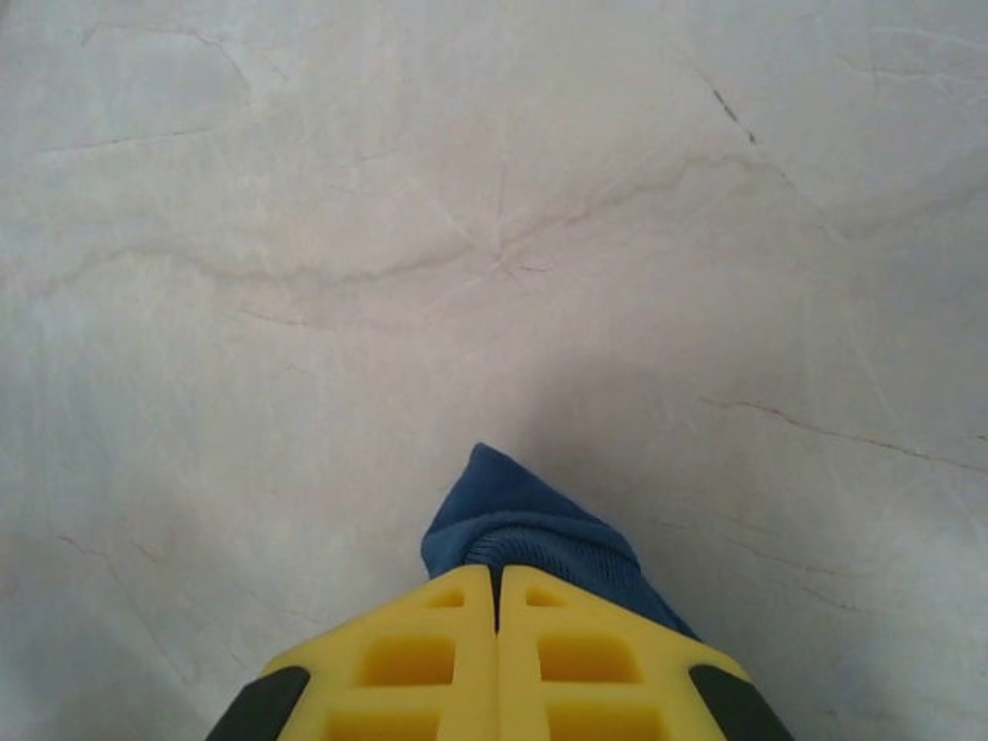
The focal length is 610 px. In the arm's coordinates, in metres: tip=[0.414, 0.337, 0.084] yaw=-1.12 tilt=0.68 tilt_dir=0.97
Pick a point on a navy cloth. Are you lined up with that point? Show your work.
Navy cloth: pixel (584, 554)
Spot straight below the gripper: (590, 539)
Error right in the picture ≈ 0.006 m
Error up in the picture ≈ 0.003 m
Picture right, in the arm's axes = (cos(yaw), sin(yaw)) = (cos(-1.12), sin(-1.12)) = (0.436, -0.900)
Picture up, in the arm's axes = (-sin(yaw), cos(yaw)) = (0.900, 0.436)
Move = error right * picture right + error up * picture up = 0.006 * (0.436, -0.900) + 0.003 * (0.900, 0.436) = (0.005, -0.004) m
New position = tip + move = (0.414, 0.337) + (0.005, -0.004) = (0.419, 0.333) m
Distance to move = sqrt(0.005^2 + (-0.004)^2) = 0.006 m
Lined up (within 0.02 m)? 0.006 < 0.02, so yes
